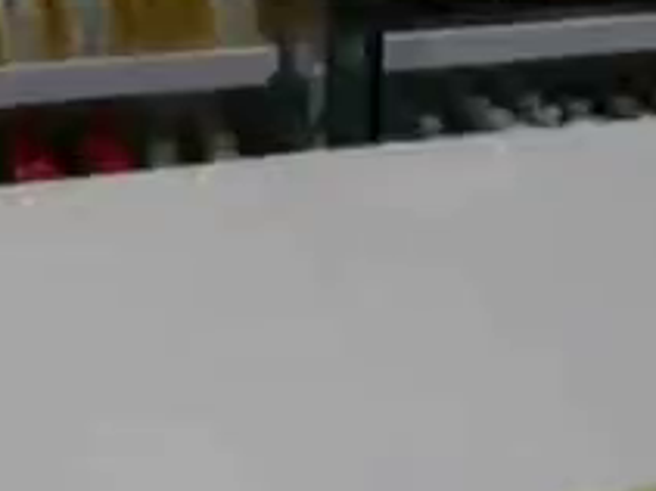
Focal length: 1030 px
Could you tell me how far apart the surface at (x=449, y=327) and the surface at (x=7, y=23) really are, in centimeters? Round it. 74
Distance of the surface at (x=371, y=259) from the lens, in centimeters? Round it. 48
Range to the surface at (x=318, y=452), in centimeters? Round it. 34
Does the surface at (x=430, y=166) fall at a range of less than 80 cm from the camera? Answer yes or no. Yes.
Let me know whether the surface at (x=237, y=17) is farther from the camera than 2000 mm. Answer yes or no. No.
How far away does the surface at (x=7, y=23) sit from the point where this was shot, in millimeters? 1023
